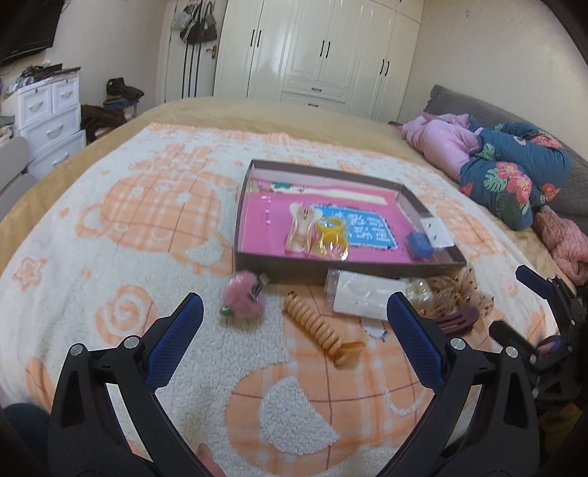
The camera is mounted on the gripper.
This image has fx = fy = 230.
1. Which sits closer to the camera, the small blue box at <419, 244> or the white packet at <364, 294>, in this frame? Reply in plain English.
The white packet is nearer the lens.
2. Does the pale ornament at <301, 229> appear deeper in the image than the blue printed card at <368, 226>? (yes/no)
No
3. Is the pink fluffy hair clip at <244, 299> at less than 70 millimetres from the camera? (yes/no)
No
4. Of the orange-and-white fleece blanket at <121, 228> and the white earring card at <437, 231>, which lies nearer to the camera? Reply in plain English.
It's the orange-and-white fleece blanket.
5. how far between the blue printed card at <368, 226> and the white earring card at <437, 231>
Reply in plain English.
I get 112 millimetres.
